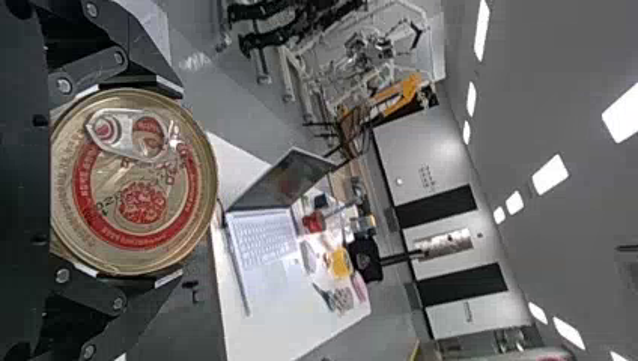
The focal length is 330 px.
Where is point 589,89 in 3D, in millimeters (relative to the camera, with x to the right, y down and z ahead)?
(2364, -799, 2880)

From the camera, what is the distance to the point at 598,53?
8.696 feet

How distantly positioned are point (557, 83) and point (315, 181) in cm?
351.0

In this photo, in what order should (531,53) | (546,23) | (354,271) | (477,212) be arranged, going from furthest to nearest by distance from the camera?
(477,212), (531,53), (546,23), (354,271)

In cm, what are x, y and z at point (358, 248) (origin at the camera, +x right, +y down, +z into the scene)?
(18.0, 35.4, 165.6)

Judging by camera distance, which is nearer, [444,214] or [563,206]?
[563,206]

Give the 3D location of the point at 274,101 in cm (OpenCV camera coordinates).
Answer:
(-51.1, -81.5, 342.7)

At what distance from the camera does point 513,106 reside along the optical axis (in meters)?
4.587

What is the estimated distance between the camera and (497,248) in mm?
7615

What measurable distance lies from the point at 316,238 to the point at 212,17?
2322 mm

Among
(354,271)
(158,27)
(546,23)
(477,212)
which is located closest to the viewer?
(158,27)

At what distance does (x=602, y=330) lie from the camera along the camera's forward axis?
13.141 feet

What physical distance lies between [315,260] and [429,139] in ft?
24.061

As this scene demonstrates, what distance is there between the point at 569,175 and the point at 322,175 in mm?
3801

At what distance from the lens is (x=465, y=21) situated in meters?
5.361

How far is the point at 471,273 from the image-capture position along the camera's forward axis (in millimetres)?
7796

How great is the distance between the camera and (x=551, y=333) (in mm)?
6188

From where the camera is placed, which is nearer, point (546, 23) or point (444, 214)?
point (546, 23)

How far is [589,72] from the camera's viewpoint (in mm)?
2818

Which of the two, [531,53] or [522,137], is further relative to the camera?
[522,137]

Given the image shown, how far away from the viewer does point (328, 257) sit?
1.336 metres

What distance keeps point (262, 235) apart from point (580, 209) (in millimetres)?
4121

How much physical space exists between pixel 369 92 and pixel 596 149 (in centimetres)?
284.3
